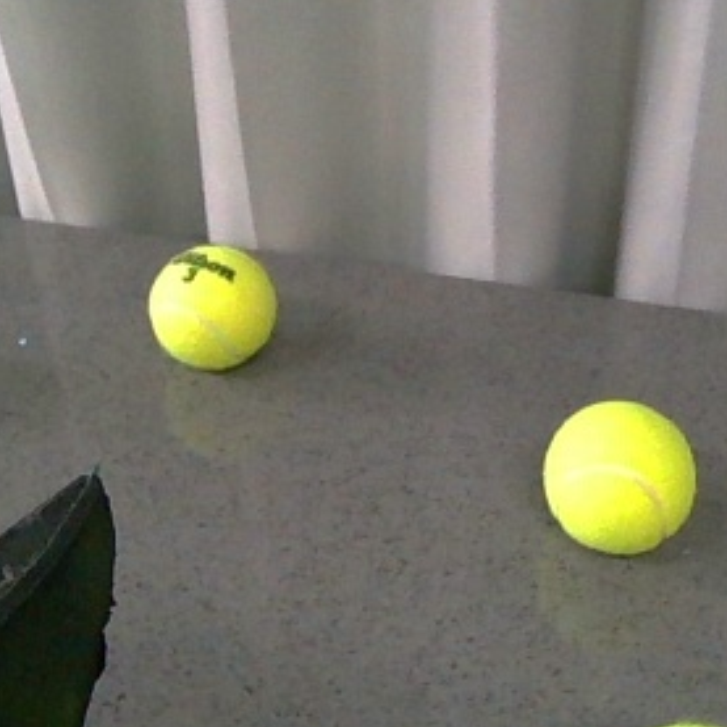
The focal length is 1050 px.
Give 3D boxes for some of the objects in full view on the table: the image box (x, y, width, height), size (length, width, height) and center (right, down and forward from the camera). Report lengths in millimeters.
1. yellow tennis ball: [543, 402, 153, 154], [62, 37, 65], [112, 60, 462] mm

